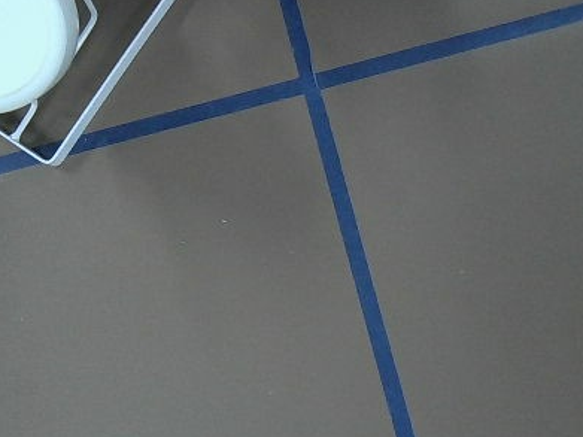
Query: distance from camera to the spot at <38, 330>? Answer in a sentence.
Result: Along the camera's viewing axis, the spot at <38, 330> is 38.7 centimetres out.
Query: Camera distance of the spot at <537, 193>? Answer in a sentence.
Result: The spot at <537, 193> appears at a camera distance of 39.7 centimetres.
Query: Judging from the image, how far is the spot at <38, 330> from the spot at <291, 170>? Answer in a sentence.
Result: The vector from the spot at <38, 330> to the spot at <291, 170> has a length of 16.9 centimetres.
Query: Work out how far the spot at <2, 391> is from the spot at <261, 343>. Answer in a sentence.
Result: As the crow flies, the spot at <2, 391> to the spot at <261, 343> is 14.9 centimetres.
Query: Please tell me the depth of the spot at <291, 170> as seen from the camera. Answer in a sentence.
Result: Judging by eye, the spot at <291, 170> is 39.4 centimetres from the camera.
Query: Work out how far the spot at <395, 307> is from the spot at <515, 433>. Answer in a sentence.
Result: In the real scene, the spot at <395, 307> and the spot at <515, 433> are separated by 9.6 centimetres, point to point.
